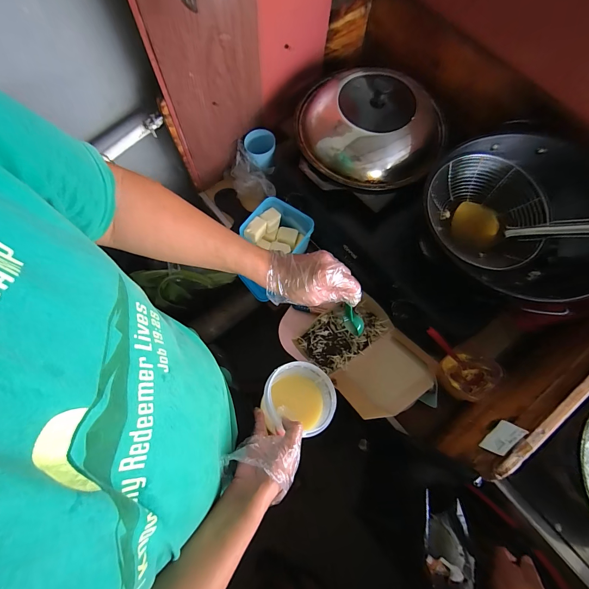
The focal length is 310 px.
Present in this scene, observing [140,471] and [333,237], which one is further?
[333,237]

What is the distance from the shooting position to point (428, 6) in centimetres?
72.3

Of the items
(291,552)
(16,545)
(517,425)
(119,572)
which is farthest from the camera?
(291,552)

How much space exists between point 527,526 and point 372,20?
113.9 cm

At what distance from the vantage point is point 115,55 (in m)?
0.578

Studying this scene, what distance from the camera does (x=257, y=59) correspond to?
2.118ft

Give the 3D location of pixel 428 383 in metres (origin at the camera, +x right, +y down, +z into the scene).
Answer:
(0.247, 0.166, 0.565)

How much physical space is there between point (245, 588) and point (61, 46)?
172.7 centimetres

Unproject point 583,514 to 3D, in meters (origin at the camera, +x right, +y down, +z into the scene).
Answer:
(0.518, 0.395, 0.545)

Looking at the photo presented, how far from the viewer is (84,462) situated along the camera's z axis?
0.210 metres

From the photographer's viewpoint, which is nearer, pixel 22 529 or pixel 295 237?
pixel 22 529

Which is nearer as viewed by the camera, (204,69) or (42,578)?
(42,578)

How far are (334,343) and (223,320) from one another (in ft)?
2.416

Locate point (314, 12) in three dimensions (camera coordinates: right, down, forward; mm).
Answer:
(38, -563, 643)

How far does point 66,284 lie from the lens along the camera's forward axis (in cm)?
21.1

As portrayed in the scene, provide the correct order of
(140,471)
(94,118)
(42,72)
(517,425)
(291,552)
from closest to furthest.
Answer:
(140,471) → (517,425) → (42,72) → (94,118) → (291,552)

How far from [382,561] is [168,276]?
1262 mm

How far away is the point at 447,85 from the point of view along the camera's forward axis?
2.394 ft

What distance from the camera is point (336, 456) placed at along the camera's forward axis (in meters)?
1.365

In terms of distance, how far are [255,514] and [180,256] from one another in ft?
1.128

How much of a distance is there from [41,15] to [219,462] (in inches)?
29.29

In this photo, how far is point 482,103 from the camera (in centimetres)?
70.8

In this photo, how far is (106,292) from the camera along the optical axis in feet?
0.778
